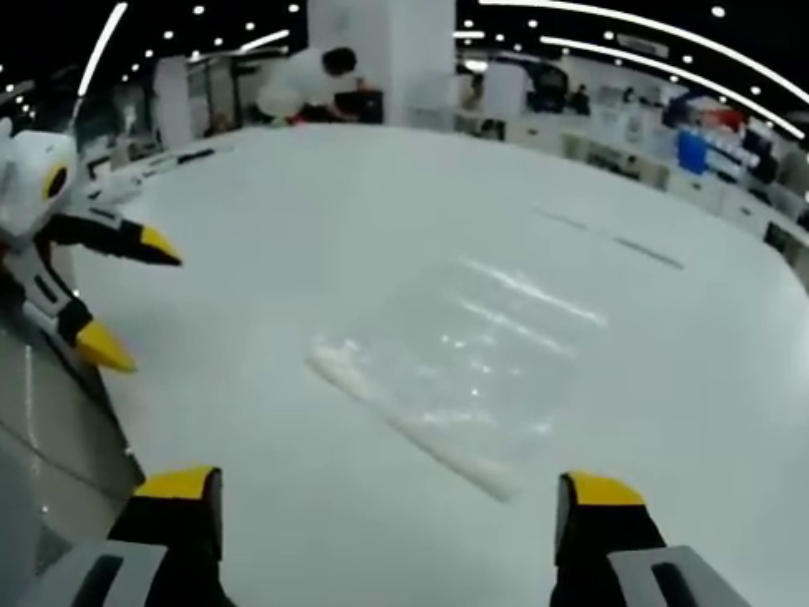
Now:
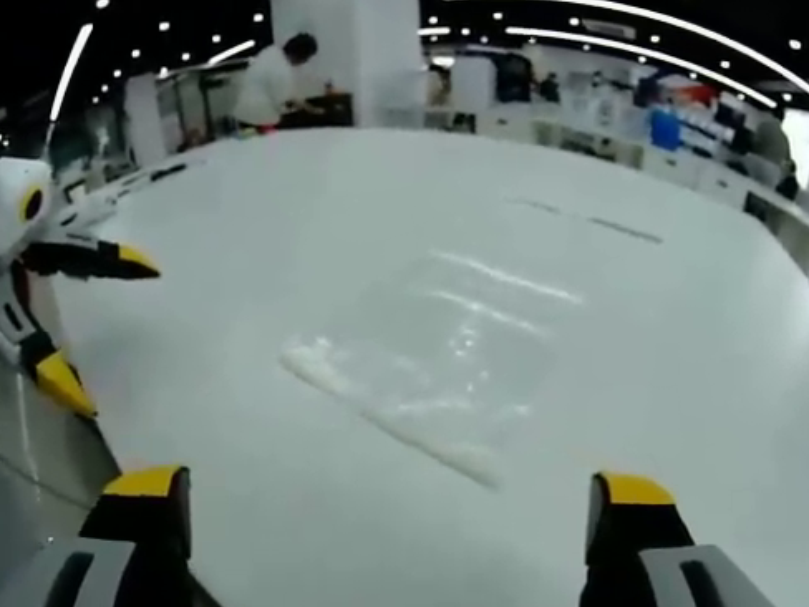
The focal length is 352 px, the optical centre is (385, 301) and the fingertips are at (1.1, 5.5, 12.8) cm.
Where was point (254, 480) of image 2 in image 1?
[275, 479]
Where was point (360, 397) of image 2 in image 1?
[384, 403]
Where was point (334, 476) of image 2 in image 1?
[355, 481]
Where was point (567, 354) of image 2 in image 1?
[585, 373]
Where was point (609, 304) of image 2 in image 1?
[629, 325]
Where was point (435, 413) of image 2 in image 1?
[457, 425]
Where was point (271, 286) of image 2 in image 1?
[298, 282]
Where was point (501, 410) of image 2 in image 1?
[521, 426]
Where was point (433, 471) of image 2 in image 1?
[453, 484]
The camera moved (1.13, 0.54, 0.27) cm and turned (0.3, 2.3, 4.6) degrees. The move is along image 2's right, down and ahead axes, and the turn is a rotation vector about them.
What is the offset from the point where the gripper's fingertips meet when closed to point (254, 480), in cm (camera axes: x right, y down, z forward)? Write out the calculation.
Same point in image 1: (275, 479)
Lens distortion: too large to triangulate
Estimated depth: about 16.8 cm
Right of the camera: about -7.3 cm
Down from the camera: about 9.9 cm
From the fingertips = (right, down, depth) - fingertips = (-7.3, 9.9, 16.8) - (1.1, 5.5, 12.8) = (-8.4, 4.4, 4.0) cm
Between the fingers? no
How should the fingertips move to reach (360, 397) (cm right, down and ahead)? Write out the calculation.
Same point in image 1: (384, 403)
Lens distortion: small
Corrected for the turn = (384, 403) rotated by (-0.3, -2.3, -4.6) degrees = (378, 405)
Disparity in x = 378 - 360 = 18 px
Pixels from centre = 378 - 385 = -7 px
Depth = (focal length * move right - pixels from centre * move ahead) / disparity = (352 * 1.13 - (-7) * 0.27) / 18 = (397.76 - (-1.89)) / 18 = 399.65 / 18 = 22.2 cm
Right of the camera = (x - centre x) * depth / focal length = (360 - 385) * 22.2 / 352 = -1.6 cm
Down from the camera = (y - centre y) * depth / focal length = (397 - 301) * 22.2 / 352 = 6.1 cm
From the fingertips = (right, down, depth) - fingertips = (-1.6, 6.1, 22.2) - (1.1, 5.5, 12.8) = (-2.7, 0.6, 9.4) cm
Between the fingers? no
